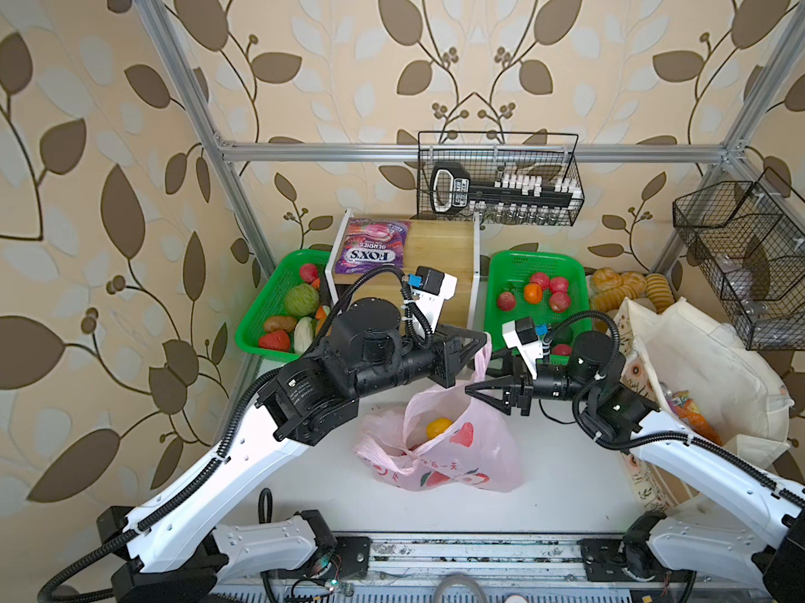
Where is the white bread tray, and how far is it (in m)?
(609, 286), 1.150 m
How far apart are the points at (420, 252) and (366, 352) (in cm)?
43.8
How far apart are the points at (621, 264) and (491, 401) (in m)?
0.80
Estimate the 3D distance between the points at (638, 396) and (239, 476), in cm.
52.2
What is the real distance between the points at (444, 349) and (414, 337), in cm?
4.2
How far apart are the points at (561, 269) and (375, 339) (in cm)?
88.8
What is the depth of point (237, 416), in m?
0.41
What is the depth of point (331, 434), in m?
0.44
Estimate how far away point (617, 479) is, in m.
0.86
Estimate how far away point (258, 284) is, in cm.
118.6
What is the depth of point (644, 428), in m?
0.53
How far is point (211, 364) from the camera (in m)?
0.94
